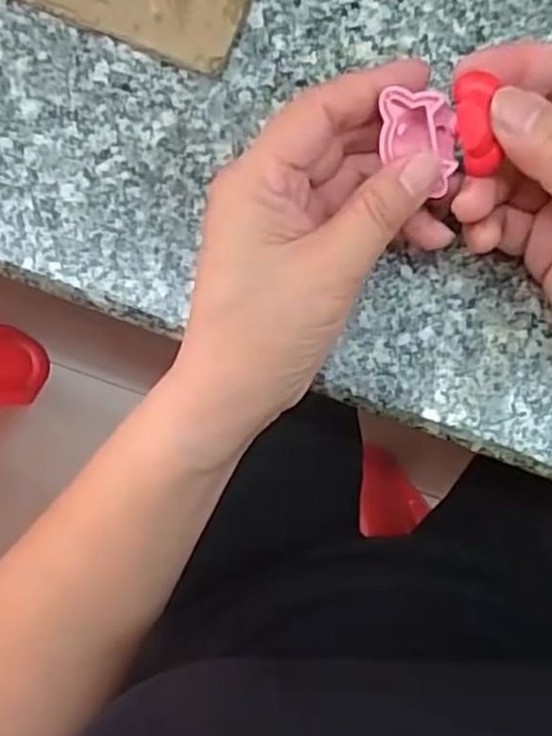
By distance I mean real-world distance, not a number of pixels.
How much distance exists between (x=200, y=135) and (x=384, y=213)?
0.10 metres

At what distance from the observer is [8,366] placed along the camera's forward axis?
3.266 feet

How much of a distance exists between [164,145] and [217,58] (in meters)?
0.04

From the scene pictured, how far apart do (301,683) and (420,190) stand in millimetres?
175

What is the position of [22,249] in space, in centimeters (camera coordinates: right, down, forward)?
(-10.9, -4.8, 29.7)

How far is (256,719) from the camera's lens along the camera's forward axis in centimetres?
20.3

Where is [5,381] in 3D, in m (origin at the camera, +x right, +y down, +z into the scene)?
(-0.400, 0.027, 0.995)

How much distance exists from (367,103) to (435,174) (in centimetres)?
3.3

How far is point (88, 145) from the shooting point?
0.978 feet

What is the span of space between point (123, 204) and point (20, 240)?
0.05 meters

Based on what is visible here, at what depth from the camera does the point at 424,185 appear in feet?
0.78

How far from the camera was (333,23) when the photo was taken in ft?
0.97

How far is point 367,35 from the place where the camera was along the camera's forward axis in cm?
29.6

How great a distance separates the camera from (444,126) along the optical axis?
0.24m

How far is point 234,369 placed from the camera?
233 mm

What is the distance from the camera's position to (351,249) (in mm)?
232

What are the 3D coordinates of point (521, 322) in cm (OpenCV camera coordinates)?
(10.2, -1.7, 28.5)
